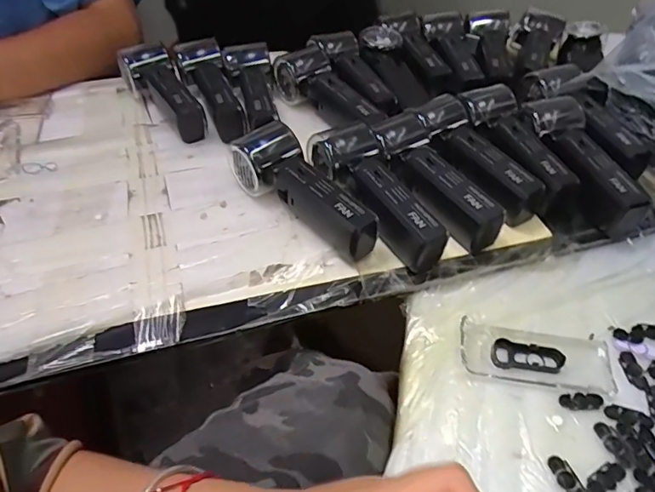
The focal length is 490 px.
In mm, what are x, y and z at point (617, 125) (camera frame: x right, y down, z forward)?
(283, -118, 475)

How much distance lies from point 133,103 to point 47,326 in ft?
1.061

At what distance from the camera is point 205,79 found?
58.2 centimetres

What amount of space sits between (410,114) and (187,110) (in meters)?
0.229

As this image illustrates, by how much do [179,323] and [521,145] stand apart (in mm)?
350

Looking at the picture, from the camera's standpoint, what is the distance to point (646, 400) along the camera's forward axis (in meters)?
0.340

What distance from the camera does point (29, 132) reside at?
54.4 centimetres

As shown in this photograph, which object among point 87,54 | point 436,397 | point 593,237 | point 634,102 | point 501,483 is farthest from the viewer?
point 87,54

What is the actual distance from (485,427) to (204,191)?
31.4cm

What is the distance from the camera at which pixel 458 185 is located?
0.422 metres

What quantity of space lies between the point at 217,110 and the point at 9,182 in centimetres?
21.5

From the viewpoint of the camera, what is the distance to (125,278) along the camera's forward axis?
1.321ft

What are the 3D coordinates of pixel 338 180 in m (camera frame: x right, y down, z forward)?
(0.010, -0.059, 0.443)

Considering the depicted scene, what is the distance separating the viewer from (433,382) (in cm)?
35.2

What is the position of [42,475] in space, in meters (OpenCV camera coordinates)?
(-0.173, 0.139, 0.295)

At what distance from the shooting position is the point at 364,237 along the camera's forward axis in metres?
0.402

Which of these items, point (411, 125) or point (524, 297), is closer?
point (524, 297)

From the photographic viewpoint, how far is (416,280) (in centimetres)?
40.6

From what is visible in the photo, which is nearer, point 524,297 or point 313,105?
point 524,297

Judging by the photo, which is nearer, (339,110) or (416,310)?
(416,310)

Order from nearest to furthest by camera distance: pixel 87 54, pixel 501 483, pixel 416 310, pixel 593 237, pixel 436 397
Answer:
1. pixel 501 483
2. pixel 436 397
3. pixel 416 310
4. pixel 593 237
5. pixel 87 54

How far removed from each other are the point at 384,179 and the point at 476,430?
0.685 feet

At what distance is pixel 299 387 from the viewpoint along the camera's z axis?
0.367 m
